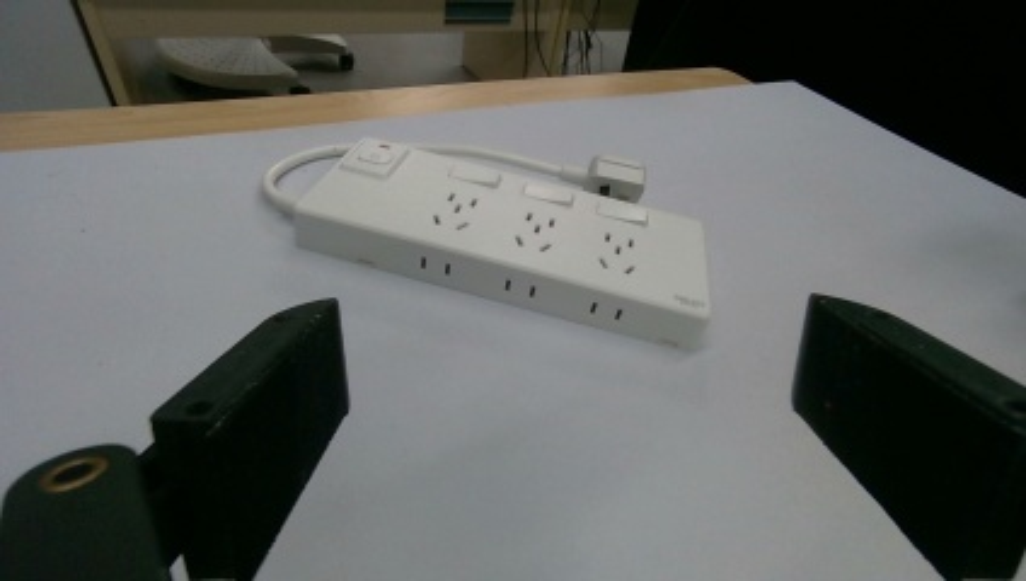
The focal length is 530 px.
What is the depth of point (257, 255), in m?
0.269
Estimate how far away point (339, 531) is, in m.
0.178
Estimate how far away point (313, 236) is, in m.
0.271
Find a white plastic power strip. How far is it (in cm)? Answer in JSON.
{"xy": [560, 250], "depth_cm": 26.9}
